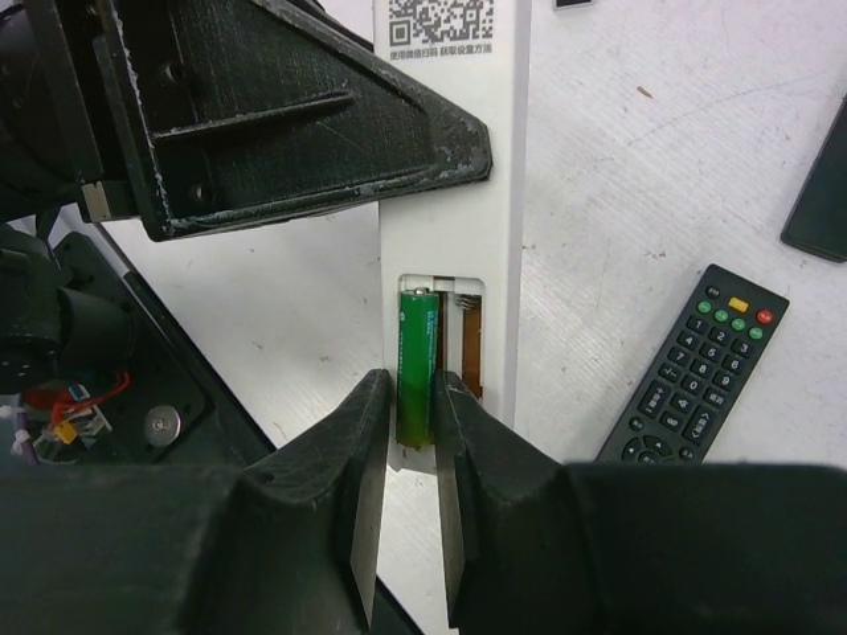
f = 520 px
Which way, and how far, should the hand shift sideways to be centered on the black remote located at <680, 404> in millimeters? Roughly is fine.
146 mm right
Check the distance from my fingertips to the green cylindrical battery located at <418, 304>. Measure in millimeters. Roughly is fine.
Around 26 mm
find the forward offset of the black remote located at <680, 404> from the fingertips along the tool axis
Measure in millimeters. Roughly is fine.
Around 65 mm
